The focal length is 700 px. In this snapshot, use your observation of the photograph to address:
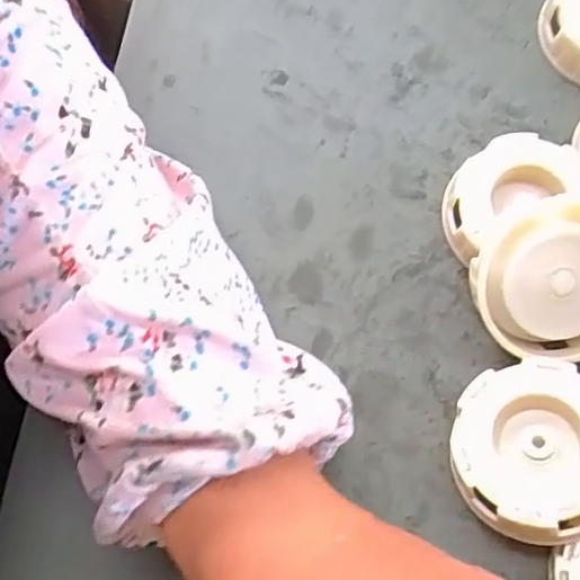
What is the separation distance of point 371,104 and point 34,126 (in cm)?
15.0

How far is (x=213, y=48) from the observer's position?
0.328m

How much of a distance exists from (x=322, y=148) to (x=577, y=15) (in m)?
0.130

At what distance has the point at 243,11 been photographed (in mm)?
332

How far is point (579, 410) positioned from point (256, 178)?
0.160 meters

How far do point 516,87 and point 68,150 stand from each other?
0.659 feet

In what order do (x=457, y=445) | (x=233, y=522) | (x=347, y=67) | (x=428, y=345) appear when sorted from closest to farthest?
1. (x=233, y=522)
2. (x=457, y=445)
3. (x=428, y=345)
4. (x=347, y=67)

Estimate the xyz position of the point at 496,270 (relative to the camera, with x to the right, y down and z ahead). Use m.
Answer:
(0.077, -0.007, 0.258)

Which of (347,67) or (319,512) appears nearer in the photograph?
(319,512)

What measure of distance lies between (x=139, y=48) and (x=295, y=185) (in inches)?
3.92

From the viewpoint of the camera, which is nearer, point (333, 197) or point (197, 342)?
point (197, 342)

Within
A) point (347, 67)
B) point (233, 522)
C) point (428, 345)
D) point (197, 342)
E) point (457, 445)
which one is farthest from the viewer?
point (347, 67)

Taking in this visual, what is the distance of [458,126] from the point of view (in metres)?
0.311

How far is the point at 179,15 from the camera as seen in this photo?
1.086 feet

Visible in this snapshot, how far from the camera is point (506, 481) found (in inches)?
9.63

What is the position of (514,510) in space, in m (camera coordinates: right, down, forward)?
(0.076, 0.075, 0.238)

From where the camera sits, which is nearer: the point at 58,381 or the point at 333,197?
the point at 58,381

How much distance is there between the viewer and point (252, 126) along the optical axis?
313mm

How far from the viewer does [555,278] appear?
25.8 cm

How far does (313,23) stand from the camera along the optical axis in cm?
32.7

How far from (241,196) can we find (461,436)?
0.134 m

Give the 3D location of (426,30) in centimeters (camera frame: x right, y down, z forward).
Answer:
(6.4, -12.2, 32.4)

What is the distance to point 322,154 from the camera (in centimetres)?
30.8
